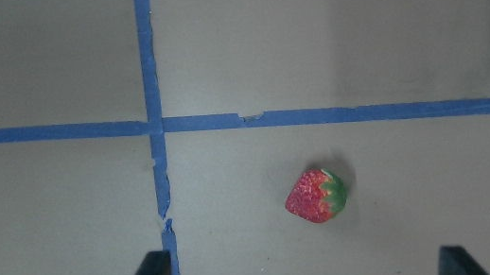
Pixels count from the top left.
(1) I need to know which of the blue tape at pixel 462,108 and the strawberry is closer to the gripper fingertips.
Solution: strawberry
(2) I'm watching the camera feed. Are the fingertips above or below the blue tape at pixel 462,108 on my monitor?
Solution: below
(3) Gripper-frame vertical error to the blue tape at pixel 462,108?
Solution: up by 1.7 inches
